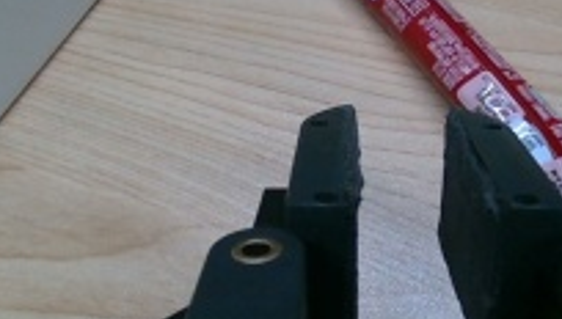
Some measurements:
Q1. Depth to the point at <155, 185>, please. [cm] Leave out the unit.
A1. 15.8

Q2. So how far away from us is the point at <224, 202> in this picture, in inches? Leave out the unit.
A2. 6.0

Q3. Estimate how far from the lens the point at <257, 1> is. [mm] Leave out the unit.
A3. 194

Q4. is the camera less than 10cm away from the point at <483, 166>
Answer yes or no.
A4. yes

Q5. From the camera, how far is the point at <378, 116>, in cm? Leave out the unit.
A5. 16.3

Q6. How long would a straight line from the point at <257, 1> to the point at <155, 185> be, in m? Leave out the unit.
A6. 0.072

